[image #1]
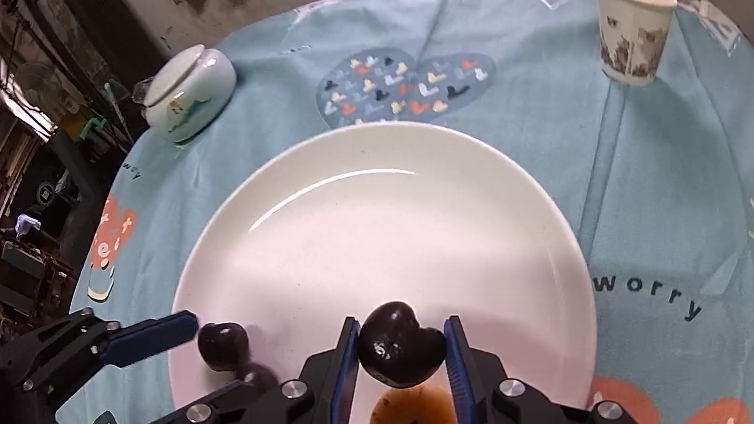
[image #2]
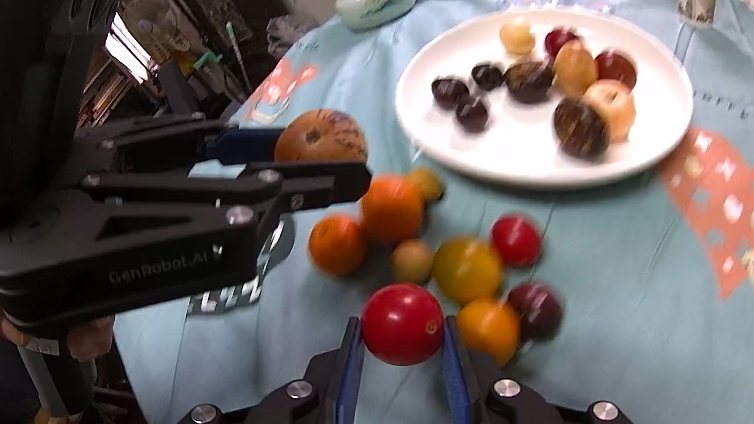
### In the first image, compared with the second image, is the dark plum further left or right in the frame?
left

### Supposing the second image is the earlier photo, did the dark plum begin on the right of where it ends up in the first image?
yes

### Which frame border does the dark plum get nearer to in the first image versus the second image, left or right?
left

